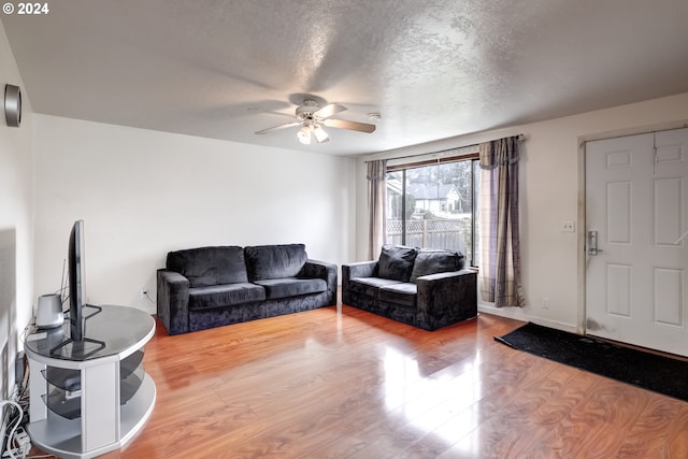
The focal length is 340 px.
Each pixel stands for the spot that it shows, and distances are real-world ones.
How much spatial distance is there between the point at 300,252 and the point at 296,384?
2.76m

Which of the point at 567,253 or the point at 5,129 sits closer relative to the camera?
the point at 5,129

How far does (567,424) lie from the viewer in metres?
2.09

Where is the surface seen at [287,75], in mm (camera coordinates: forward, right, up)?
(2617, -433, 1179)

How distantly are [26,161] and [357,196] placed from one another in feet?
14.8

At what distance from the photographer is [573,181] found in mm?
3711

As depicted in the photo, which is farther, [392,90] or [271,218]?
[271,218]

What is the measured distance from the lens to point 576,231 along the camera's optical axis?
145 inches

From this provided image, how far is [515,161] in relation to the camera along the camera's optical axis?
4078 millimetres

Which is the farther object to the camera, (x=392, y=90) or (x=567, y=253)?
(x=567, y=253)

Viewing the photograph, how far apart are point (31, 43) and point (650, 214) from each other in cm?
512

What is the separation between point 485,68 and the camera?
252cm

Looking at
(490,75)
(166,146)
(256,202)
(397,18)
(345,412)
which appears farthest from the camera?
(256,202)

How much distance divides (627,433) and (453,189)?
11.3ft

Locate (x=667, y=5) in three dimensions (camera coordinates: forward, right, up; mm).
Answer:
(1771, 1676, 1160)

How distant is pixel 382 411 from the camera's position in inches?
87.2

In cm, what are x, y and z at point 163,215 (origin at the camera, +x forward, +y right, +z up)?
(437, -231, 18)

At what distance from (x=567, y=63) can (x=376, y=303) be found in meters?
3.11

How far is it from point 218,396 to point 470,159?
406 cm

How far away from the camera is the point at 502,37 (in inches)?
82.0

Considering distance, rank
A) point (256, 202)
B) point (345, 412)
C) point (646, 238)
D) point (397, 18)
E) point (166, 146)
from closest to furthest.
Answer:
point (397, 18), point (345, 412), point (646, 238), point (166, 146), point (256, 202)

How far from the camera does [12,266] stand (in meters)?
2.32

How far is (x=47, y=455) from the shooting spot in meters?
1.79
